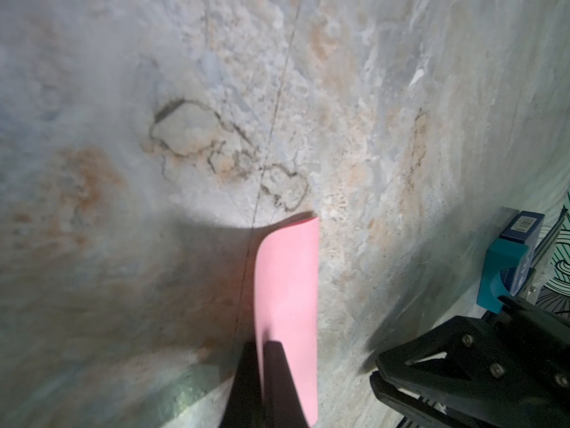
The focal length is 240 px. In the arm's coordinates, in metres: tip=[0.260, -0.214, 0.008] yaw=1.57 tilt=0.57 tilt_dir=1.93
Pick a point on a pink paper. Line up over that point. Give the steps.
Pink paper: at (286, 266)
Where the gripper would land: (257, 346)
Offset right in the image ≈ 0.012 m
Offset up in the image ≈ 0.032 m
Image right, in the arm's axes = (cos(yaw), sin(yaw)) = (cos(1.57), sin(1.57)) = (0.001, 1.000)
Image up, in the arm's axes = (-sin(yaw), cos(yaw)) = (-1.000, 0.001)
Move = offset right × image right + offset up × image up = 0.012 × (0.001, 1.000) + 0.032 × (-1.000, 0.001) = (-0.032, 0.012) m
Target = tip + move = (0.260, -0.214) + (-0.032, 0.012) = (0.228, -0.202) m
Length of the move = √((-0.032)² + 0.012²) = 0.034 m
Already lined up (within 0.02 m)? 0.034 ≥ 0.02, so no
